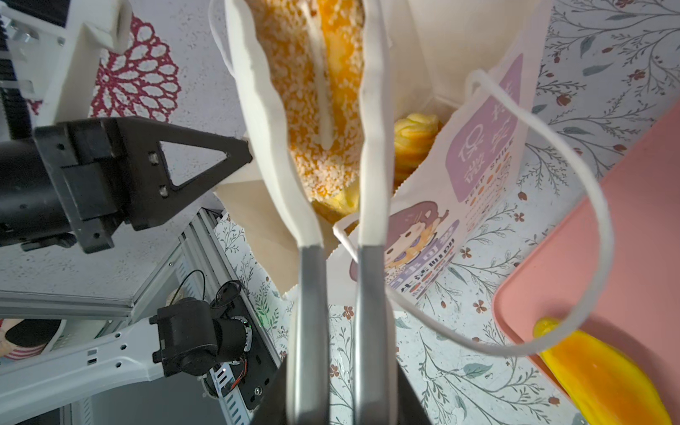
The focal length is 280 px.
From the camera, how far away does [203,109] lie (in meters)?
0.549

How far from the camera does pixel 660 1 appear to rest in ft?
1.133

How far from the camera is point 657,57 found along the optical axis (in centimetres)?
33.0

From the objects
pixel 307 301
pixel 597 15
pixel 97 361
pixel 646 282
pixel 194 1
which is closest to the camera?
pixel 307 301

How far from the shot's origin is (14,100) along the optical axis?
15.8cm

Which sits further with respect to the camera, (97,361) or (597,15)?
(597,15)

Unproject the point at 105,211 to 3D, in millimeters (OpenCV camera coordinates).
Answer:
(-126, -1, 151)

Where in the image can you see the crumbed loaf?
[289,72]

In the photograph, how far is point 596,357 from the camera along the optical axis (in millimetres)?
252

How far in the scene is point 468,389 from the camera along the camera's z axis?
324 millimetres

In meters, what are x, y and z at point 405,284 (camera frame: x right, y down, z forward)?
(0.063, 0.064, 0.270)

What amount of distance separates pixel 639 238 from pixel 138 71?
2.306 feet

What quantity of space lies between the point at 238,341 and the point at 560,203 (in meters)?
0.486

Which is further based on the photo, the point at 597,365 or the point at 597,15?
the point at 597,15

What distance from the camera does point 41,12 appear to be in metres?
0.145

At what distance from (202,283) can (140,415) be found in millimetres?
260

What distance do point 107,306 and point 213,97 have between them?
1.659 ft

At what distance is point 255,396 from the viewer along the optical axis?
44.2cm
